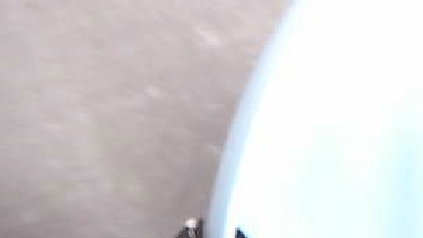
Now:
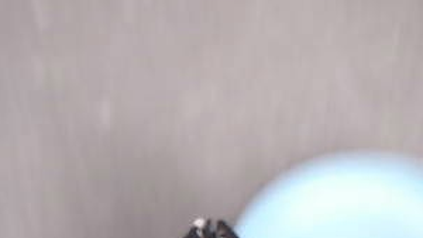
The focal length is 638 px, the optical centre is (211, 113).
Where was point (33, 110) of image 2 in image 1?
out of view
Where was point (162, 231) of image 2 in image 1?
out of view
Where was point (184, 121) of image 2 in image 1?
out of view
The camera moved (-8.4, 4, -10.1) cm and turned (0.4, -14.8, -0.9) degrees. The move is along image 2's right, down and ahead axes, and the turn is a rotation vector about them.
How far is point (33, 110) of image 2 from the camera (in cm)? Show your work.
In image 1: out of view, so can't triangulate
Depth ≈ 54.3 cm
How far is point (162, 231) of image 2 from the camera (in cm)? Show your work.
In image 1: out of view, so can't triangulate
Depth ≈ 45.9 cm
